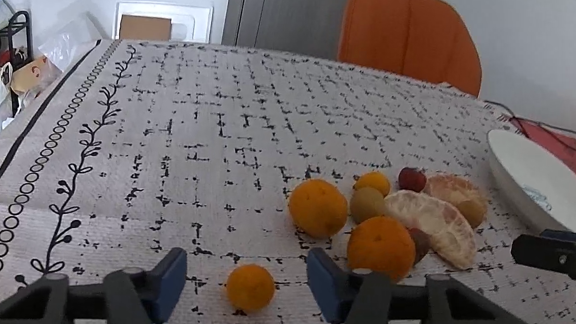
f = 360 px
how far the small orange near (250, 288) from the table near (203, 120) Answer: 186 millimeters
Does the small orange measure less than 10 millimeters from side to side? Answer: No
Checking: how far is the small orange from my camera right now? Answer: 172 millimeters
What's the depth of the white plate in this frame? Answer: 358 millimeters
